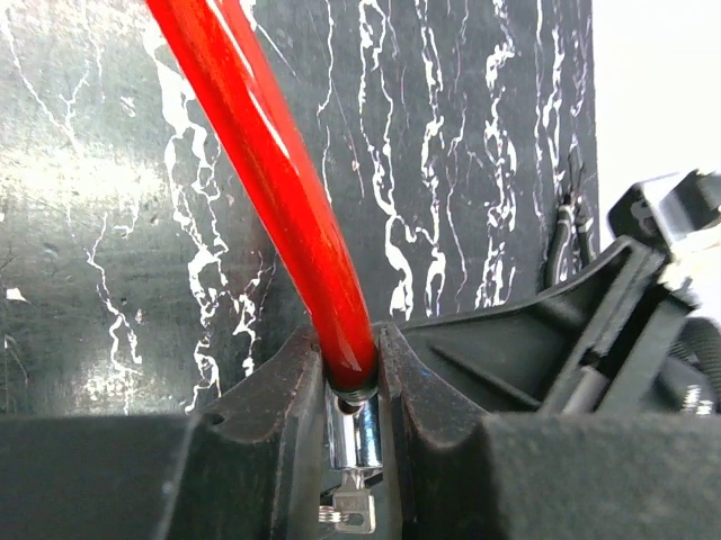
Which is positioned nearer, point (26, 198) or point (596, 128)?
point (26, 198)

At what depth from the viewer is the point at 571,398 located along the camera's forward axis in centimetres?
17.7

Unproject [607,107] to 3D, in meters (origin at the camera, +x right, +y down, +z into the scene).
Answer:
(0.307, -0.202, 0.603)

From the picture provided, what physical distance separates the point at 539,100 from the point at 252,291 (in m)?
0.372

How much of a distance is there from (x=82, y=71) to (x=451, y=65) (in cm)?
26.5

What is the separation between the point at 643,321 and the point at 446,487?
163mm

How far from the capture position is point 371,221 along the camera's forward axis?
30.5 cm

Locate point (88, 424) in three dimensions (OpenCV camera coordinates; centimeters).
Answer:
(-1.9, 1.1, 3.3)

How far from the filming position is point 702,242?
0.678ft

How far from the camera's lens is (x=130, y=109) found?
20.3 centimetres

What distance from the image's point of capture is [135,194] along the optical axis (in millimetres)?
204

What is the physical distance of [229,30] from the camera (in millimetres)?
74

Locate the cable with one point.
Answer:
[274,170]

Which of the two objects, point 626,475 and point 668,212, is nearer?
point 626,475

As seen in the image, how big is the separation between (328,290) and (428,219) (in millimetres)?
256

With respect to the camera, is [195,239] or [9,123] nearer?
[9,123]

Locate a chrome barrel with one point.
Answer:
[353,439]

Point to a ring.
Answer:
(355, 512)

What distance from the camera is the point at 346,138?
0.291 meters

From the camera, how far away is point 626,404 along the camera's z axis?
168 mm
